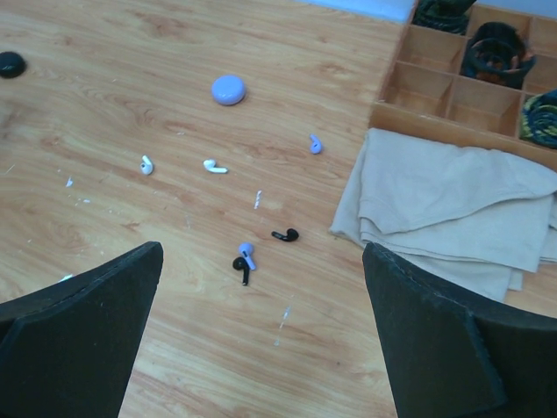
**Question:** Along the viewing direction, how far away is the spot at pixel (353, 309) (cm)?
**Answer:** 36.6 cm

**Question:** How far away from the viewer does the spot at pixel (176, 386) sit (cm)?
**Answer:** 33.4 cm

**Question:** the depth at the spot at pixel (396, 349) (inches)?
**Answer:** 4.4 in

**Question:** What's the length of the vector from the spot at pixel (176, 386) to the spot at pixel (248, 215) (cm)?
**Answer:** 19.8 cm

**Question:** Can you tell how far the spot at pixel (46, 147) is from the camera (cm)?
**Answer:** 47.7 cm

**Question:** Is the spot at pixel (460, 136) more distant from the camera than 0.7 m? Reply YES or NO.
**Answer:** NO

